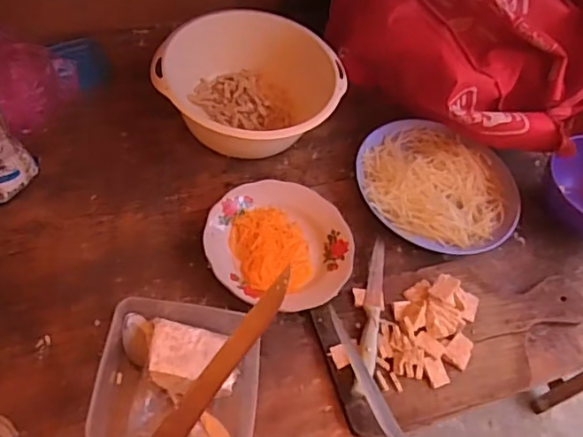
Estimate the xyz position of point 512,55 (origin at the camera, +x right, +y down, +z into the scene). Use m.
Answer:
(0.305, -0.228, 0.821)

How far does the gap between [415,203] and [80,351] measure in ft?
1.478

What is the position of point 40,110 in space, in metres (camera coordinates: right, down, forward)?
(-0.346, -0.149, 0.753)

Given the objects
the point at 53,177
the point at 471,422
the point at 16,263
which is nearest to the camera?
the point at 16,263

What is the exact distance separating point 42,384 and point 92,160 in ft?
0.993

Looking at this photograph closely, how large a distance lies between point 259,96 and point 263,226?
0.225 metres

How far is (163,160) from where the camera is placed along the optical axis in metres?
0.767

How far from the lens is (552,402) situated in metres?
1.445

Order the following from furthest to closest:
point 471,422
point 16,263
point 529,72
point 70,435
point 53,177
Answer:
point 471,422 > point 529,72 > point 53,177 > point 16,263 > point 70,435

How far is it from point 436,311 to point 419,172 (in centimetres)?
20.9

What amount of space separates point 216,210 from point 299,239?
11.0cm

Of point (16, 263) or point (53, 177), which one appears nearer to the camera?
point (16, 263)

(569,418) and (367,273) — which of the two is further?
(569,418)

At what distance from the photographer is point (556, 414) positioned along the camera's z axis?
58.69 inches

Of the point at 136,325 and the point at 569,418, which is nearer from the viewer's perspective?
the point at 136,325

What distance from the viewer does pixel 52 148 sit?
2.461 feet

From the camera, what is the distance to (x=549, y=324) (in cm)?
73.4

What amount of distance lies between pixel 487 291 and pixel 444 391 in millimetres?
152

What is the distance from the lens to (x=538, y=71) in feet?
2.664

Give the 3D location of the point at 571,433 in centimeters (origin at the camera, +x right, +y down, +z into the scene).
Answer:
(66.8, 51.6, 147.0)

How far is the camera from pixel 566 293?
75.3 centimetres

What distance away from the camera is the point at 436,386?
2.137ft

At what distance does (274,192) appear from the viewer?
2.443 feet
